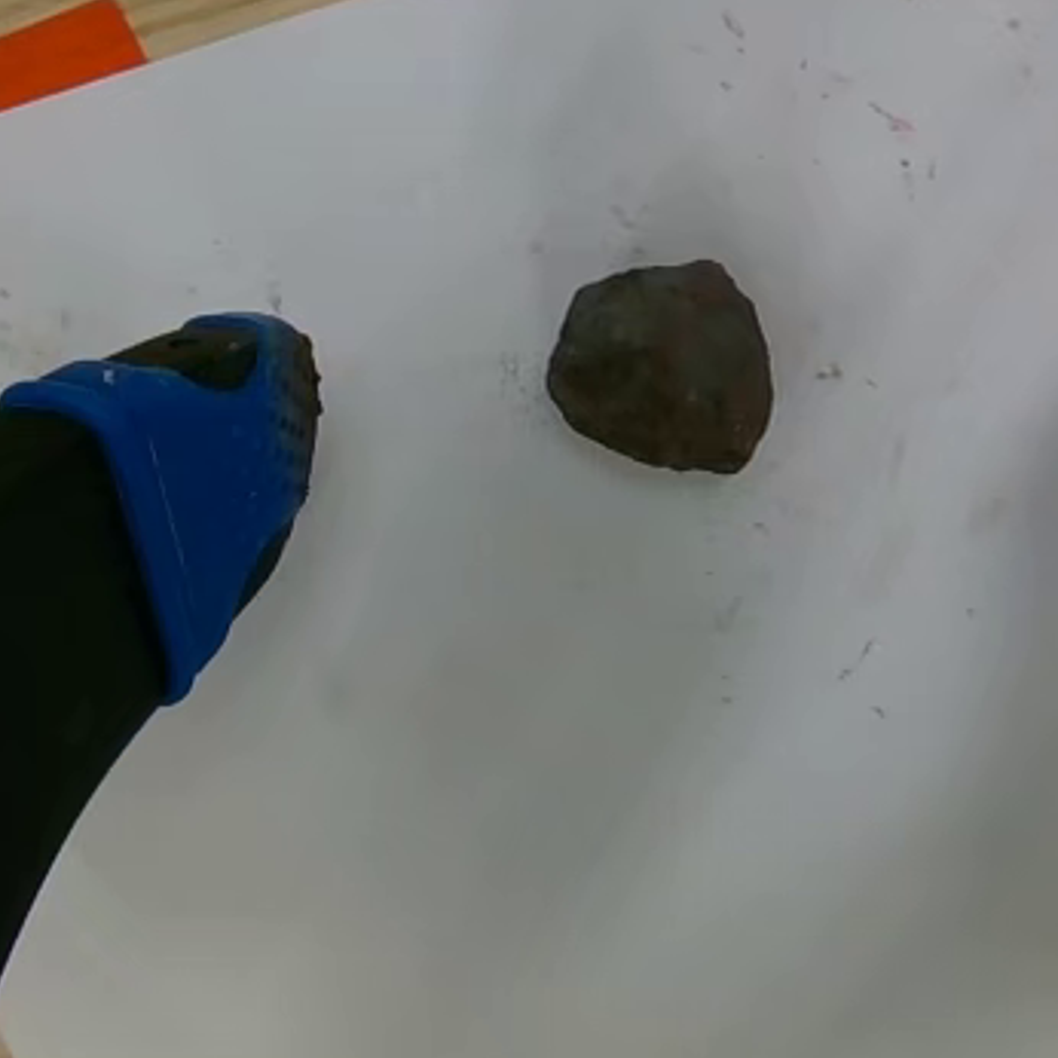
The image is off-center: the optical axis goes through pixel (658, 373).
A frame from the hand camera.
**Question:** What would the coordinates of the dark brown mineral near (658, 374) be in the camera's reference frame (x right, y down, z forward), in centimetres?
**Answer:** [0.0, 0.0, 13.1]

